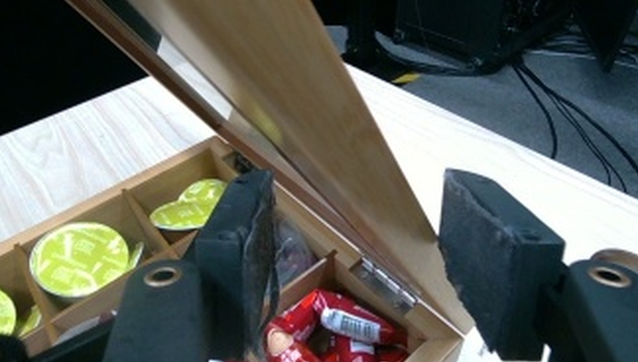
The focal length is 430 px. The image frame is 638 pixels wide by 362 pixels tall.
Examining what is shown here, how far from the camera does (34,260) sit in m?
0.254

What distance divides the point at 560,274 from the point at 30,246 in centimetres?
29.7

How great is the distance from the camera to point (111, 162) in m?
0.438

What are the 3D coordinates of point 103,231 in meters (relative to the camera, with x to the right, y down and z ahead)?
(-0.142, 0.033, 0.282)

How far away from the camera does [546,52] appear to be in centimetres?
183.1

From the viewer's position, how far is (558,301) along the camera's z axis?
67 mm

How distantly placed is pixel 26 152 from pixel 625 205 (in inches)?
23.05

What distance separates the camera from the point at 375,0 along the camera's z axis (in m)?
1.571

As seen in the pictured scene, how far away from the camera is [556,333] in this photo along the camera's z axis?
6.7cm

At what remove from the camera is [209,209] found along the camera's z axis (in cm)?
28.7

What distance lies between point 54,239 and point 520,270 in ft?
0.918

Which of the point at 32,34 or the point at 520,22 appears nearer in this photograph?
the point at 32,34

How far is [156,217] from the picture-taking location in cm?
27.9

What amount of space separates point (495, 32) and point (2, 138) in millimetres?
1568

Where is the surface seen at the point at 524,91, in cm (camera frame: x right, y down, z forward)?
(78.7, -34.3, 162.1)

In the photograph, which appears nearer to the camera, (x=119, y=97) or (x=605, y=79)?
(x=119, y=97)

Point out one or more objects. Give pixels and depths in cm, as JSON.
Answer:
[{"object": "hinge", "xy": [381, 282], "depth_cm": 22.9}]

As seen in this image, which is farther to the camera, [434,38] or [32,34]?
[434,38]
